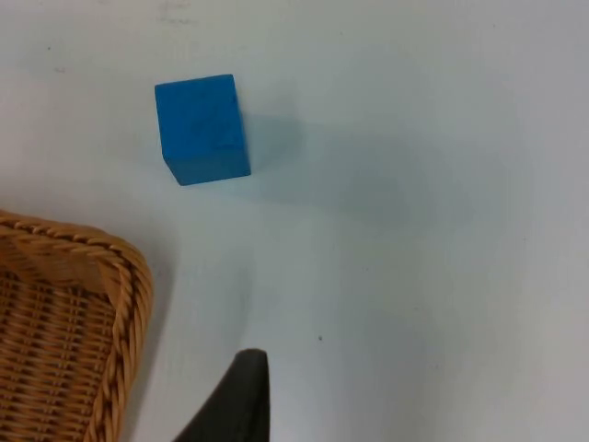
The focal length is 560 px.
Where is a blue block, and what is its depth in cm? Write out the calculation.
Location: (201, 128)
Opposite edges: (193, 79), (209, 181)
Apparent span = sqrt((209 - 193)^2 + (181 - 79)^2) = 103 px
Actual span: about 6.6 cm
Depth = focal length * actual span / apparent span = 560 * 6.6 / 103 = 35.9 cm
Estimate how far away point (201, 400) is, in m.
0.347
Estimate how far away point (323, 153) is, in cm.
38.8
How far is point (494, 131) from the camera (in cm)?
38.9
